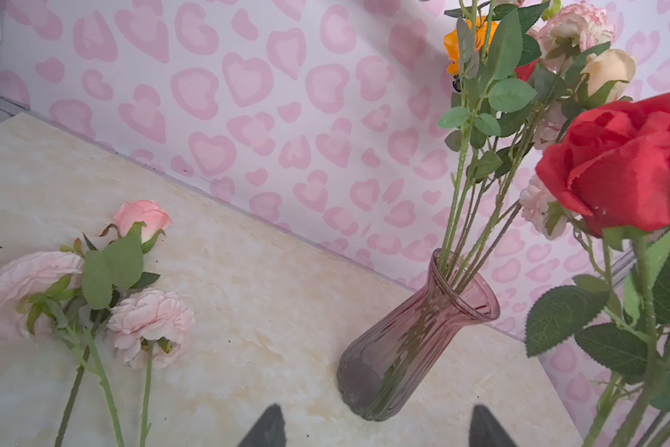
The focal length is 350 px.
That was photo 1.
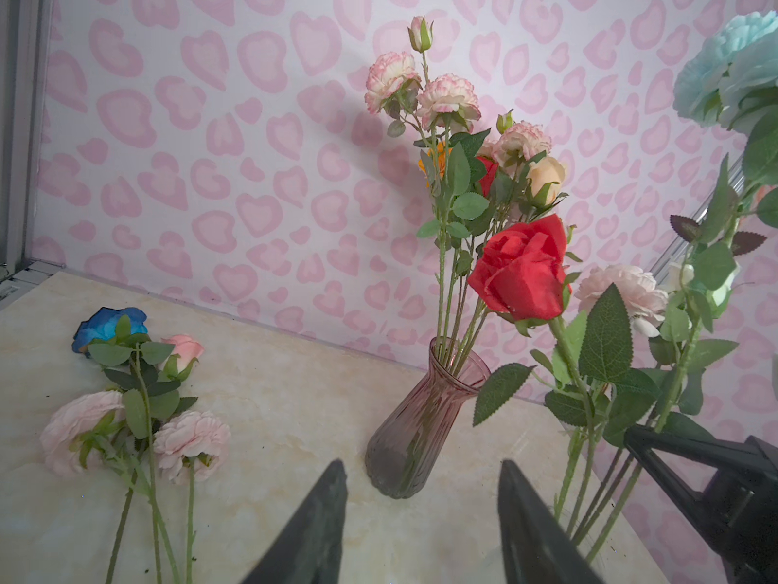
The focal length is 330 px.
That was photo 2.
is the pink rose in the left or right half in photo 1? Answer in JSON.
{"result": "left"}

